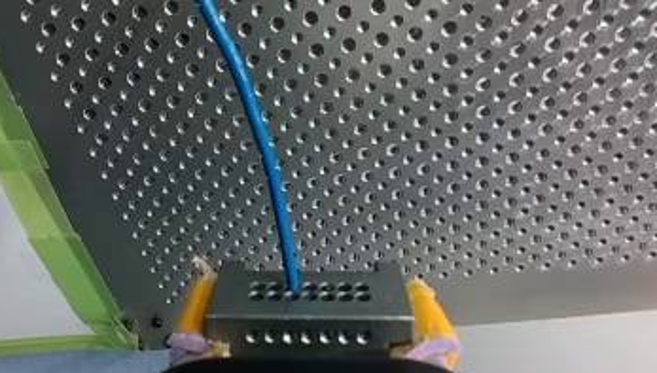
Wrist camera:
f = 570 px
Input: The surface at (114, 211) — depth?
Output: 43.8 centimeters
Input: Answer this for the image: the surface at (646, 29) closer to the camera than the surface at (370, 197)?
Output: yes
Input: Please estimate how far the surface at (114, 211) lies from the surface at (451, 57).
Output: 27.3 centimeters
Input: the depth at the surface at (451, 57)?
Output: 36.3 centimeters
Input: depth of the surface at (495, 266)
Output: 46.9 centimeters
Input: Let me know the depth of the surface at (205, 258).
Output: 46.7 centimeters
